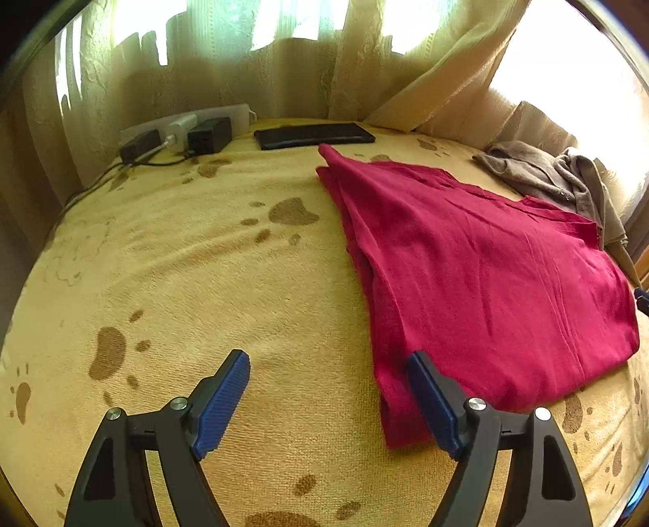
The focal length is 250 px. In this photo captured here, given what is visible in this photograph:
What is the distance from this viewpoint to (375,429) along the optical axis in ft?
0.370

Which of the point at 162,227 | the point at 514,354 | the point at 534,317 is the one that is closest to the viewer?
the point at 514,354

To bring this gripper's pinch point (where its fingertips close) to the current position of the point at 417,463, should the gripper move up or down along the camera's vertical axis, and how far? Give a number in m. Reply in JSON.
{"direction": "down", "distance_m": 0.060}

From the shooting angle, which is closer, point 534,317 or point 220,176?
point 534,317

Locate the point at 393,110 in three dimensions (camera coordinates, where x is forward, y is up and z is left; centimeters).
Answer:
(31.4, 27.7, -10.3)

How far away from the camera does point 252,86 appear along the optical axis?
0.979 ft

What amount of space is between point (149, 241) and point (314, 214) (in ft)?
0.491

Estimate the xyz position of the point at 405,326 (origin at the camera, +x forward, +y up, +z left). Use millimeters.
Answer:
(121, -21, -39)

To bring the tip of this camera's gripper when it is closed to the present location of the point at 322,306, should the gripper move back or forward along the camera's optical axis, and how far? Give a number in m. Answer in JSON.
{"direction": "forward", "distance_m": 0.022}

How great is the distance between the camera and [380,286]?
0.130m

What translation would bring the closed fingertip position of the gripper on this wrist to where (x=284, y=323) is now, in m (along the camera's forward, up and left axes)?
(0.013, 0.012, 0.025)

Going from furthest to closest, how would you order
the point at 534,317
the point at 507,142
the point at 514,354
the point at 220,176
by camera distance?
the point at 507,142
the point at 220,176
the point at 534,317
the point at 514,354

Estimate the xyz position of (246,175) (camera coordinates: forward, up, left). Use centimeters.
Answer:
(23.7, 11.6, 8.6)

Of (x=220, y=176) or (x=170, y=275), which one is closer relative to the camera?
(x=170, y=275)

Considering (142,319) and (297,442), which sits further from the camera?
(142,319)

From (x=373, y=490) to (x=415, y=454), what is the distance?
30 millimetres

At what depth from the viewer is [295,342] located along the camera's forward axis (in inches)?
5.42

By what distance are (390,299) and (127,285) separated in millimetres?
189

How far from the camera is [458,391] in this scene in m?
0.077

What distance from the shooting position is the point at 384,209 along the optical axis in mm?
170

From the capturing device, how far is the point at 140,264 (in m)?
0.161

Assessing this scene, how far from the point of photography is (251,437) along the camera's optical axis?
0.105 m

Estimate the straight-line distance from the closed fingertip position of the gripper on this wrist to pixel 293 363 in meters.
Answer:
0.020

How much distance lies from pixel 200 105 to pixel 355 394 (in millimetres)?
475

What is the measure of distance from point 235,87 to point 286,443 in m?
0.462

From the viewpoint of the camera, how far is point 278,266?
0.168m
